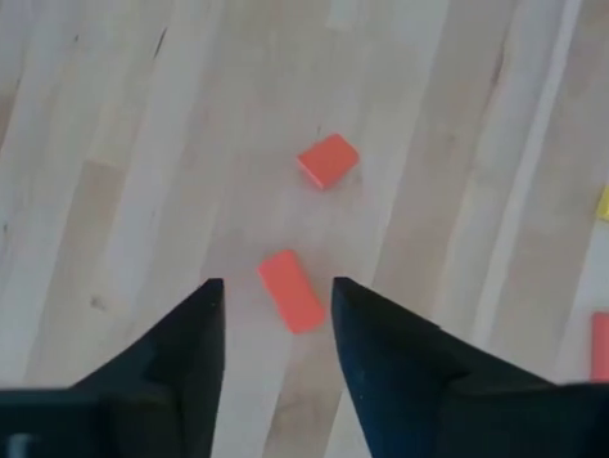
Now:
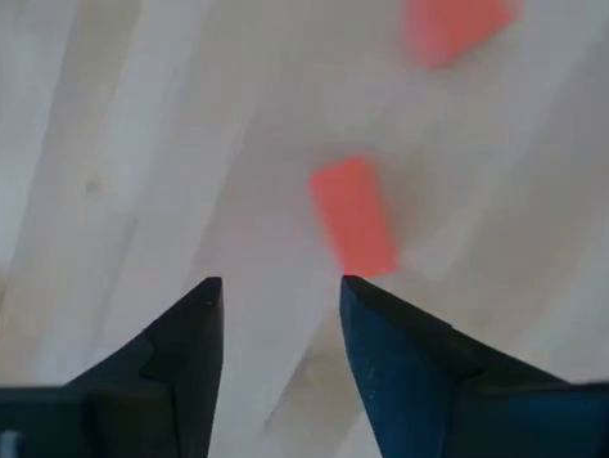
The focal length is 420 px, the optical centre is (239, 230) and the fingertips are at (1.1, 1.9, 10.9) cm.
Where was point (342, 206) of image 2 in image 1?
[282, 284]
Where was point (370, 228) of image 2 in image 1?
[303, 297]
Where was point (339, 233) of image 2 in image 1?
[284, 303]
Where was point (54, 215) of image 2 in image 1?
[63, 330]
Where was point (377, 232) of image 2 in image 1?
[308, 299]
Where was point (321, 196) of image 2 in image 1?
[267, 279]
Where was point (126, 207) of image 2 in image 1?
[123, 314]
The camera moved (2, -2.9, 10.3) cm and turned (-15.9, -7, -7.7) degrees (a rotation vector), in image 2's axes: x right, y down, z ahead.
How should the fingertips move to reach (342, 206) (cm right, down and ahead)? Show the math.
Same point in image 1: (282, 284)
Lens distortion: small
With the camera's turn undone = (282, 284) rotated by (15.9, 7, 7.7) degrees = (335, 176)
Shift in y = 176 - 206 = -30 px
Pixels from centre = 176 - 230 = -54 px
Depth = (focal length * move down - pixels from centre * move ahead) / shift = (420 * (-2.9) - (-54) * 10.3) / (-30) = (-1218 - (-556.2)) / (-30) = -661.8 / (-30) = 22.1 cm
Right of the camera = (x - centre x) * depth / focal length = (342 - 239) * 22.1 / 420 = 5.4 cm
Down from the camera = (y - centre y) * depth / focal length = (206 - 230) * 22.1 / 420 = -1.3 cm
Offset = (right, down, depth) - fingertips = (5.4, -1.3, 22.1) - (1.1, 1.9, 10.9) = (4.3, -3.2, 11.2) cm
Between the fingers? no
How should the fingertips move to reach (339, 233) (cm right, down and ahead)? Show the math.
Same point in image 1: (284, 303)
Lens distortion: small
With the camera's turn undone = (284, 303) rotated by (15.9, 7, 7.7) degrees = (334, 195)
Shift in y = 195 - 233 = -38 px
Pixels from centre = 195 - 230 = -35 px
Depth = (focal length * move down - pixels from centre * move ahead) / shift = (420 * (-2.9) - (-35) * 10.3) / (-38) = (-1218 - (-360.5)) / (-38) = -857.5 / (-38) = 22.6 cm
Right of the camera = (x - centre x) * depth / focal length = (339 - 239) * 22.6 / 420 = 5.4 cm
Down from the camera = (y - centre y) * depth / focal length = (233 - 230) * 22.6 / 420 = 0.2 cm
Offset = (right, down, depth) - fingertips = (5.4, 0.2, 22.6) - (1.1, 1.9, 10.9) = (4.3, -1.7, 11.7) cm
Between the fingers? no
